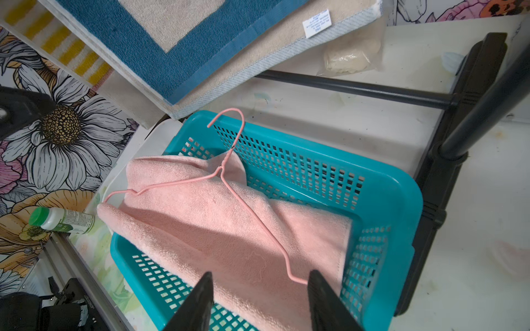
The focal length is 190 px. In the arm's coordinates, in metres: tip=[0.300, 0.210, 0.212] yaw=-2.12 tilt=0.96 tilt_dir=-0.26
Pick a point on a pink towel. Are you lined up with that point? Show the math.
Pink towel: at (188, 224)
Where the gripper would land if lowered vertically: (314, 271)
Offset right in the picture ≈ -0.177 m
Offset up in the picture ≈ 0.061 m
Picture right, in the arm's axes = (cos(yaw), sin(yaw)) = (cos(-2.12), sin(-2.12)) = (-0.522, -0.853)
Picture up, in the arm's axes = (-sin(yaw), cos(yaw)) = (0.853, -0.522)
Move = offset right * picture right + offset up * picture up = -0.177 * (-0.522, -0.853) + 0.061 * (0.853, -0.522) = (0.144, 0.119) m
Target = tip + move = (0.300, 0.210) + (0.144, 0.119) = (0.444, 0.329) m
Distance to move = sqrt(0.144^2 + 0.119^2) = 0.187 m
Lined up (within 0.02 m)? 0.187 >= 0.02, so no
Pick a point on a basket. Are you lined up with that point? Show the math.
Basket: at (301, 171)
Where the gripper would land if lowered vertically: (314, 271)
Offset right in the picture ≈ 0.002 m
Offset up in the picture ≈ 0.121 m
Picture right, in the arm's axes = (cos(yaw), sin(yaw)) = (cos(-2.12), sin(-2.12)) = (-0.522, -0.853)
Picture up, in the arm's axes = (-sin(yaw), cos(yaw)) = (0.853, -0.522)
Move = offset right * picture right + offset up * picture up = 0.002 * (-0.522, -0.853) + 0.121 * (0.853, -0.522) = (0.102, -0.065) m
Target = tip + move = (0.300, 0.210) + (0.102, -0.065) = (0.402, 0.145) m
Distance to move = sqrt(0.102^2 + (-0.065)^2) = 0.121 m
Lined up (within 0.02 m)? 0.121 >= 0.02, so no
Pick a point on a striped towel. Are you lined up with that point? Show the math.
Striped towel: at (91, 66)
Where the gripper would land if lowered vertically: (314, 271)
Offset right in the picture ≈ -0.255 m
Offset up in the picture ≈ 0.247 m
Picture right, in the arm's axes = (cos(yaw), sin(yaw)) = (cos(-2.12), sin(-2.12)) = (-0.522, -0.853)
Picture up, in the arm's axes = (-sin(yaw), cos(yaw)) = (0.853, -0.522)
Move = offset right * picture right + offset up * picture up = -0.255 * (-0.522, -0.853) + 0.247 * (0.853, -0.522) = (0.344, 0.089) m
Target = tip + move = (0.300, 0.210) + (0.344, 0.089) = (0.644, 0.299) m
Distance to move = sqrt(0.344^2 + 0.089^2) = 0.355 m
Lined up (within 0.02 m)? 0.355 >= 0.02, so no
